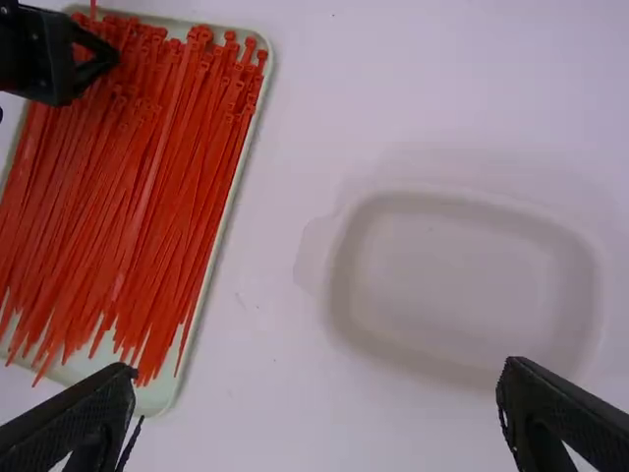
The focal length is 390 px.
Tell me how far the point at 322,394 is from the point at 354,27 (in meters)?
0.33

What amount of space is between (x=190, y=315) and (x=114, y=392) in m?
0.28

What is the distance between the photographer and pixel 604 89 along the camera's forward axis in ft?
1.00

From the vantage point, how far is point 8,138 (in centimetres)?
41.8

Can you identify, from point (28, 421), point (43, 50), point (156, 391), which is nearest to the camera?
point (28, 421)

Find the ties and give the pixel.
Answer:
(119, 197)

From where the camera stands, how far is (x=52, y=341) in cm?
38.2

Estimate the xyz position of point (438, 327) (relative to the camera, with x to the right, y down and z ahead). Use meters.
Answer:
(0.099, 0.070, 0.311)

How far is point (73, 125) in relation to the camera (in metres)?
0.39

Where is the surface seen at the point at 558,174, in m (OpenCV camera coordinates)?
(0.195, -0.053, 0.306)

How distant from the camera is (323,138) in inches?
13.77

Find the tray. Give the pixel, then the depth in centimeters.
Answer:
(155, 395), 35.6 centimeters

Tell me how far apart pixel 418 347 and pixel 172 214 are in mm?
249

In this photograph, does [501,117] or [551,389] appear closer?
[551,389]

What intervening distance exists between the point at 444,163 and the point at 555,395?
0.28m

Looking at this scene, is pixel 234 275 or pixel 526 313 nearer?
pixel 526 313

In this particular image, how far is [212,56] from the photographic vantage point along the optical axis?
367mm

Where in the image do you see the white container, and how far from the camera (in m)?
(462, 285), 0.310 m

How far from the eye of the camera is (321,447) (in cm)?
32.2

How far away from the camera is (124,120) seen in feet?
1.25
